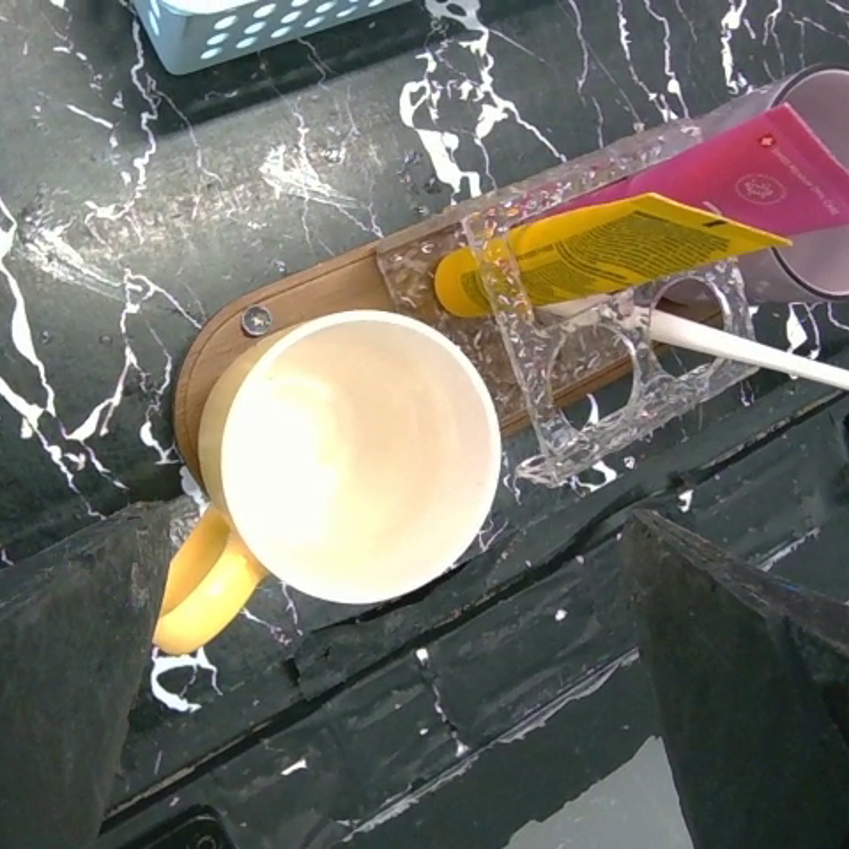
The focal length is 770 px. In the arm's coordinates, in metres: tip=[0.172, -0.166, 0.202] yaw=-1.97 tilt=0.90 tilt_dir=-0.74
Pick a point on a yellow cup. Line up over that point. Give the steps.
Yellow cup: at (336, 535)
Where the gripper would land: (295, 482)
Gap right in the image ~ 0.012 m
Gap up in the image ~ -0.016 m
Image right, in the arm's axes = (cos(yaw), sin(yaw)) = (cos(-1.97), sin(-1.97)) = (-0.389, -0.921)
Image up, in the arm's axes = (-sin(yaw), cos(yaw)) = (0.921, -0.389)
Move = gap right * image right + gap up * image up = 0.012 * (-0.389, -0.921) + (-0.016) * (0.921, -0.389) = (-0.019, -0.005) m
New position = tip + move = (0.172, -0.166) + (-0.019, -0.005) = (0.153, -0.171) m
Length of the move = sqrt((-0.019)**2 + (-0.005)**2) = 0.01965 m
Lined up before the move (within 0.02 m)? 0.01965 < 0.02, so yes
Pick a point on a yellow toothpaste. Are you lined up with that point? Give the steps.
Yellow toothpaste: at (602, 248)
Where the gripper would land: (295, 482)
Gap right in the image ~ 0.079 m
Gap up in the image ~ 0.066 m
Image right, in the arm's axes = (cos(yaw), sin(yaw)) = (cos(-1.97), sin(-1.97)) = (-0.389, -0.921)
Image up, in the arm's axes = (-sin(yaw), cos(yaw)) = (0.921, -0.389)
Move = gap right * image right + gap up * image up = 0.079 * (-0.389, -0.921) + 0.066 * (0.921, -0.389) = (0.030, -0.098) m
New position = tip + move = (0.172, -0.166) + (0.030, -0.098) = (0.202, -0.264) m
Length of the move = sqrt(0.030**2 + (-0.098)**2) = 0.102 m
Lined up (within 0.02 m)? 0.102 >= 0.02, so no
